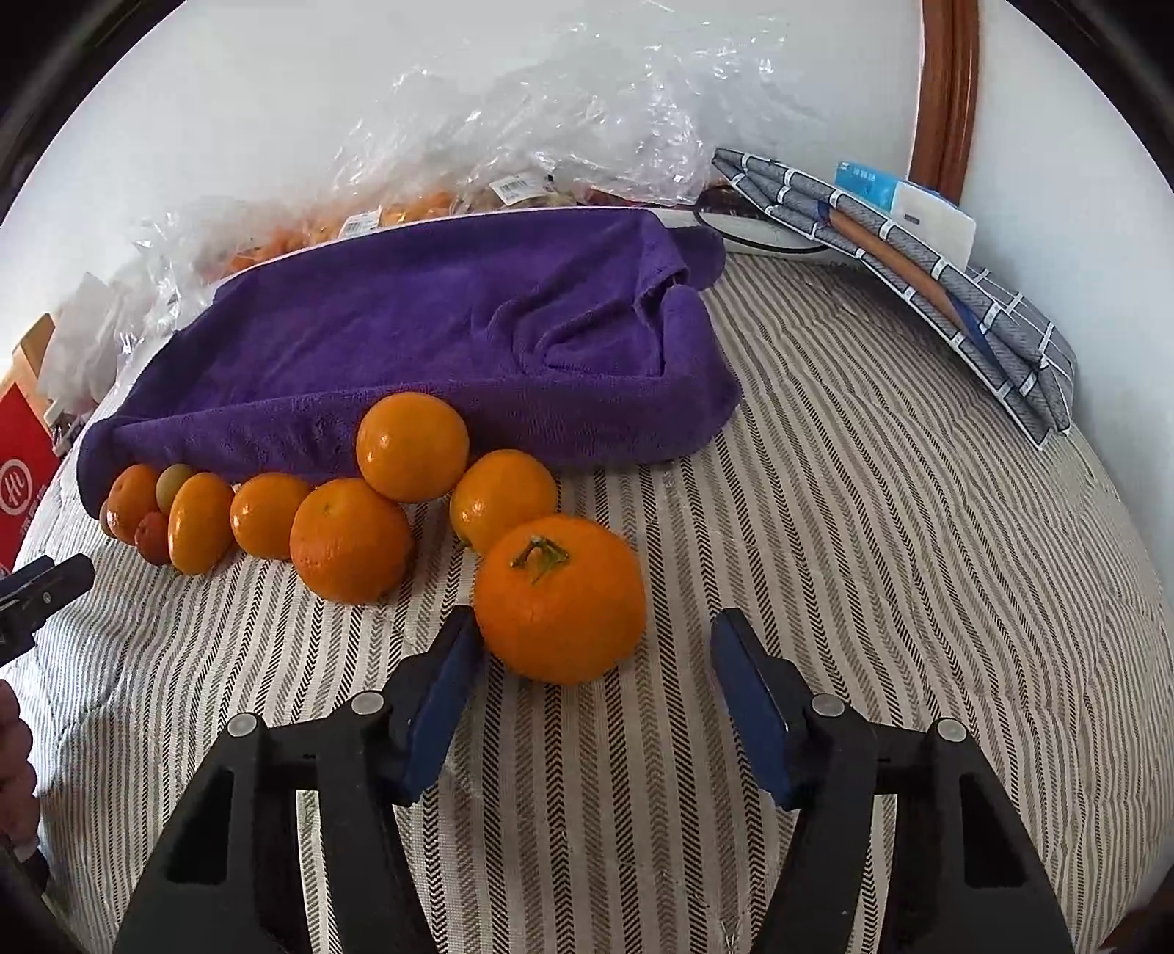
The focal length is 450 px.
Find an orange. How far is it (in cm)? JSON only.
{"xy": [556, 588], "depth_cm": 9.7}
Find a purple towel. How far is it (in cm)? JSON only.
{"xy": [564, 329], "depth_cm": 20.1}
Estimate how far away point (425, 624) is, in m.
0.124
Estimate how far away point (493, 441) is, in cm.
14.2
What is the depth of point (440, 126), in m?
0.309
